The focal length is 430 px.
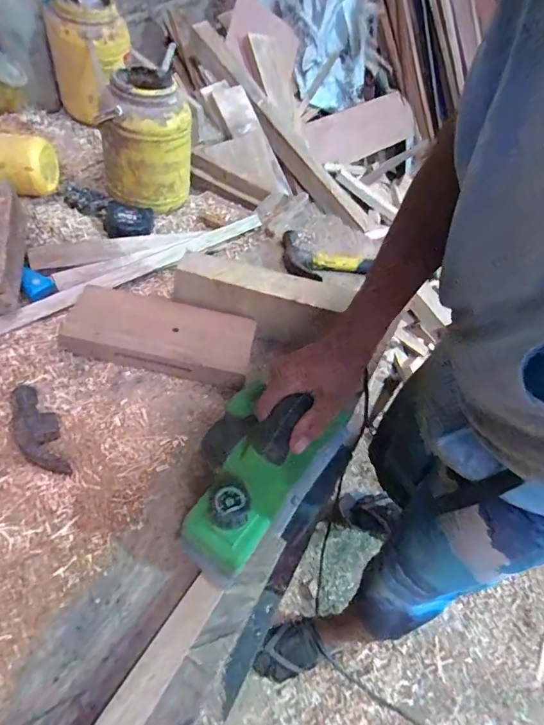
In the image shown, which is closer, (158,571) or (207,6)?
(158,571)

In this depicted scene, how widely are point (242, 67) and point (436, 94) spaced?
144.9 cm

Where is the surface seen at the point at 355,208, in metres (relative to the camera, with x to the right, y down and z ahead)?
(0.295, -0.543, 1.514)

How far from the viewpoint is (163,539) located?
19.34 inches

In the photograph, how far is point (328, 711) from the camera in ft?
3.28

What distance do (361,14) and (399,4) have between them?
2.247ft

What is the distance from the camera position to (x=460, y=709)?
101.2 cm

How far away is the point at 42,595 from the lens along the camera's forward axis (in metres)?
0.44

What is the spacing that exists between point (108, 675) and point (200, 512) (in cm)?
16.9

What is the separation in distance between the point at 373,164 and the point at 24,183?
1.28 meters

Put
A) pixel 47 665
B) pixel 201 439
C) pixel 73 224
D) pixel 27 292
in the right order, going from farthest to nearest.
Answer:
pixel 73 224 → pixel 27 292 → pixel 201 439 → pixel 47 665

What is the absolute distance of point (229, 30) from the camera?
1.37 meters

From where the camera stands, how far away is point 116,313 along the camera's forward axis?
60.9 cm

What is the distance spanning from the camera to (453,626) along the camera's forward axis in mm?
1113

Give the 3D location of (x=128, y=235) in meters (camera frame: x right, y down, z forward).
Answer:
(-0.257, -0.228, 0.770)

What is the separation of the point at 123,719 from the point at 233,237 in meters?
0.70

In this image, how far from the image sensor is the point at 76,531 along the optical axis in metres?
0.48

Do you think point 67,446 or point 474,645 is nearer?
point 67,446

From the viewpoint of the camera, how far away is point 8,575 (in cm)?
44.1

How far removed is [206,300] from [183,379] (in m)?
0.12

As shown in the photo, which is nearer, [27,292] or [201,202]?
[27,292]

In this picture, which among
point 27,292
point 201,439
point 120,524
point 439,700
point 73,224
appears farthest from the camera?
point 439,700

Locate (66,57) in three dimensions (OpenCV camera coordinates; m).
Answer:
(-0.398, -0.590, 0.832)
